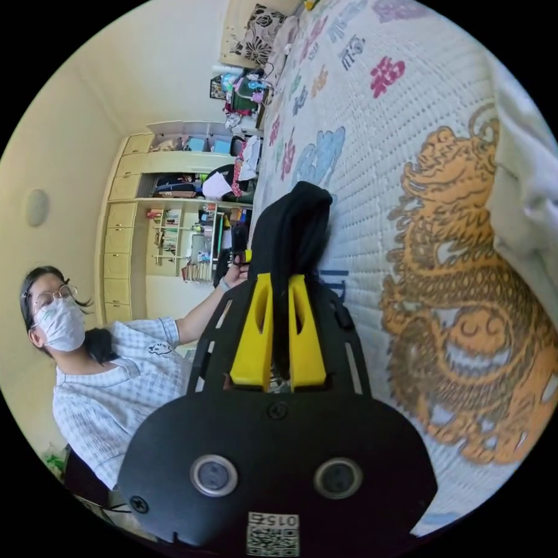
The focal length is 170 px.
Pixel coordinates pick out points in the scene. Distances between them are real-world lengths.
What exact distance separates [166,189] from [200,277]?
1532 millimetres

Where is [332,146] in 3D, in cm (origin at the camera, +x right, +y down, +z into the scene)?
(6.2, -15.4, 16.0)

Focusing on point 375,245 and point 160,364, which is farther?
point 160,364

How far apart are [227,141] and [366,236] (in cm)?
335.1

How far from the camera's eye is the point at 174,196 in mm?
2226

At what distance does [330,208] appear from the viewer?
0.17 meters

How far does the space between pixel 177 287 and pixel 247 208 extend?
1851 millimetres

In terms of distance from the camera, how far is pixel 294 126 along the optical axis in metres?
0.29

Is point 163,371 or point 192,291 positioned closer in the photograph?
point 163,371

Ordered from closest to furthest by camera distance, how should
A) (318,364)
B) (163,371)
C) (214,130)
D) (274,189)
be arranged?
(318,364) < (163,371) < (274,189) < (214,130)

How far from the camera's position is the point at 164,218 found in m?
2.54

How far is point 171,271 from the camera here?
2.73m

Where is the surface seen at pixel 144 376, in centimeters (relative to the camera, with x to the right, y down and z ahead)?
(-32.4, 23.4, 29.5)

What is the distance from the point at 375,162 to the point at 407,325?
118 mm

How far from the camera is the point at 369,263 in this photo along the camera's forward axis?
116mm

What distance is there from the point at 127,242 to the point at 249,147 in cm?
230.5

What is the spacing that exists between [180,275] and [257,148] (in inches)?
96.35

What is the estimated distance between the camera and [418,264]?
0.08 metres

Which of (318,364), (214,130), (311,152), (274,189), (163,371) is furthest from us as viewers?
(214,130)

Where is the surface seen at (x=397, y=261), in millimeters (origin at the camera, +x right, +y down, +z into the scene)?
(73, -11, 91)

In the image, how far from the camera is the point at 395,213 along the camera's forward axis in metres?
0.09

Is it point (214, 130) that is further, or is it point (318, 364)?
point (214, 130)

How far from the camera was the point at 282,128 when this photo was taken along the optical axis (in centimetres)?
40.1
